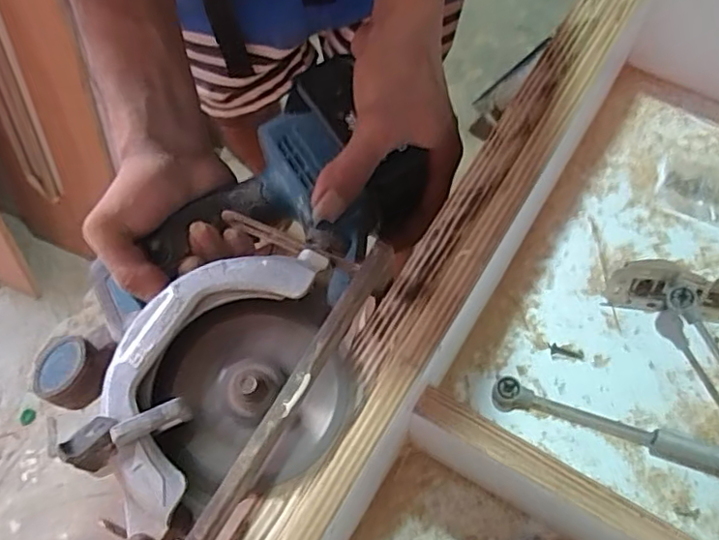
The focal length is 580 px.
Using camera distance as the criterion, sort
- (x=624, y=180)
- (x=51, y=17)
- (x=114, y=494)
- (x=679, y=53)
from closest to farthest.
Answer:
(x=624, y=180) < (x=679, y=53) < (x=114, y=494) < (x=51, y=17)

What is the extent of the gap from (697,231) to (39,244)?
5.238ft

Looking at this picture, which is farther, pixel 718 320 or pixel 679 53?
pixel 679 53

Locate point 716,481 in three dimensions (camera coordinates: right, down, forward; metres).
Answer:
(0.262, 0.156, 0.409)

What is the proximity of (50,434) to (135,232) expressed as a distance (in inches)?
34.18

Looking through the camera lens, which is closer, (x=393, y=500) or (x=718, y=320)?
(x=393, y=500)

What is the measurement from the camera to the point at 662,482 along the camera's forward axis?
0.412 metres

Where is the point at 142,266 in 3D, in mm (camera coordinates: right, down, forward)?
(-131, -1, 358)

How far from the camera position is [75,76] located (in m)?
1.173

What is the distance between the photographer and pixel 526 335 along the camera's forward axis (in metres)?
0.467

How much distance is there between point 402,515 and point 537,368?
0.512ft

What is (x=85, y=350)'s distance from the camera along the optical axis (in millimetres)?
354

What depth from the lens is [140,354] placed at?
0.936 ft

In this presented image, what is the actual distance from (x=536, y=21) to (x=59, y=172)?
1168 mm

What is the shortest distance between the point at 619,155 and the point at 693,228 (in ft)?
0.306

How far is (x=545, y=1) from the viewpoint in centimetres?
147.1

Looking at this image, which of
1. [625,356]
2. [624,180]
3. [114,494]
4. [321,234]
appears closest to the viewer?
[321,234]

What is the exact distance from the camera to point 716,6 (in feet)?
2.044

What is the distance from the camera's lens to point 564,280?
486 mm

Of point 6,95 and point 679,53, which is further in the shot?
point 6,95

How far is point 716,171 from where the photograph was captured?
52.3cm

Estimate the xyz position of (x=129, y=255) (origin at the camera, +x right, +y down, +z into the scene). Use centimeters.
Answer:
(-14.0, -0.8, 35.9)

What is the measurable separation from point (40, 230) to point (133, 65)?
139.8 cm
